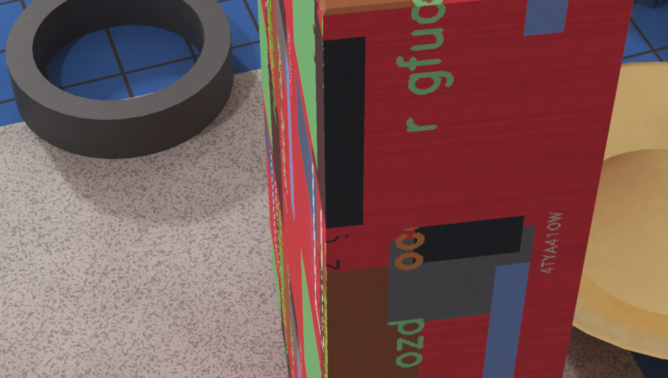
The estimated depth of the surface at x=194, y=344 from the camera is 57 cm.
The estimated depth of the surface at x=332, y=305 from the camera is 33 cm.
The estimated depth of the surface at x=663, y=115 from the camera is 64 cm.
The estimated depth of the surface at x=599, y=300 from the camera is 57 cm.
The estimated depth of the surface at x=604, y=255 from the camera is 59 cm.
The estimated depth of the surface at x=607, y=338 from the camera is 54 cm.
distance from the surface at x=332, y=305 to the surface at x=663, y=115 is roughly 34 cm
